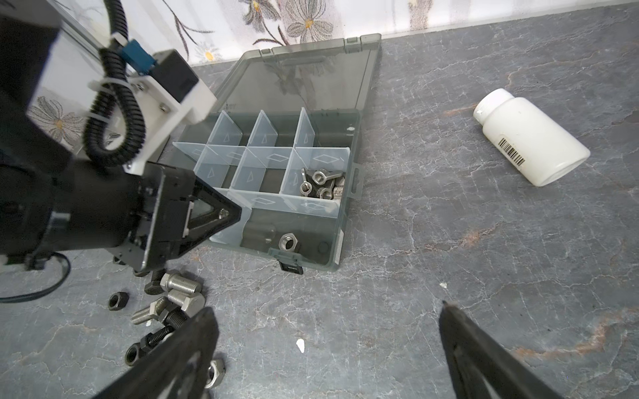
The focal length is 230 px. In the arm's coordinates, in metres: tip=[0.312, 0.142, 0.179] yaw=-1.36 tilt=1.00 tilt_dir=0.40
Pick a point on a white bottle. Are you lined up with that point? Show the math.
White bottle: at (537, 146)
Where the gripper would land if lowered vertically: (369, 327)
Error right in the picture ≈ 0.184 m
Error up in the picture ≈ 0.148 m
Picture right, in the arm's axes = (cos(yaw), sin(yaw)) = (cos(-1.36), sin(-1.36)) = (0.209, -0.978)
Picture up, in the arm's axes = (-sin(yaw), cos(yaw)) = (0.978, 0.209)
Move = error right × picture right + error up × picture up = 0.184 × (0.209, -0.978) + 0.148 × (0.978, 0.209) = (0.183, -0.149) m
Target = tip + move = (0.312, 0.142) + (0.183, -0.149) = (0.495, -0.007) m
Length of the move = √(0.183² + (-0.149)²) = 0.236 m
Lined up (within 0.02 m)? 0.236 ≥ 0.02, so no
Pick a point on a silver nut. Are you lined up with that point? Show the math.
Silver nut: at (218, 376)
Where the gripper would land if lowered vertically: (369, 327)
Error right in the picture ≈ -0.165 m
Error up in the picture ≈ -0.044 m
Picture right, in the arm's axes = (cos(yaw), sin(yaw)) = (cos(-1.36), sin(-1.36)) = (0.209, -0.978)
Picture up, in the arm's axes = (-sin(yaw), cos(yaw)) = (0.978, 0.209)
Move = error right × picture right + error up × picture up = -0.165 × (0.209, -0.978) + (-0.044) × (0.978, 0.209) = (-0.078, 0.152) m
Target = tip + move = (0.312, 0.142) + (-0.078, 0.152) = (0.234, 0.294) m
Length of the move = √((-0.078)² + 0.152²) = 0.171 m
Lined up (within 0.02 m)? 0.171 ≥ 0.02, so no
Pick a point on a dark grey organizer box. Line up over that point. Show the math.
Dark grey organizer box: at (280, 125)
Where the gripper would land if lowered vertically: (369, 327)
Error right in the picture ≈ -0.113 m
Error up in the picture ≈ 0.261 m
Picture right, in the arm's axes = (cos(yaw), sin(yaw)) = (cos(-1.36), sin(-1.36)) = (0.209, -0.978)
Picture up, in the arm's axes = (-sin(yaw), cos(yaw)) = (0.978, 0.209)
Move = error right × picture right + error up × picture up = -0.113 × (0.209, -0.978) + 0.261 × (0.978, 0.209) = (0.232, 0.165) m
Target = tip + move = (0.312, 0.142) + (0.232, 0.165) = (0.544, 0.307) m
Length of the move = √(0.232² + 0.165²) = 0.285 m
Lined up before the move (within 0.02 m)? 0.285 ≥ 0.02, so no
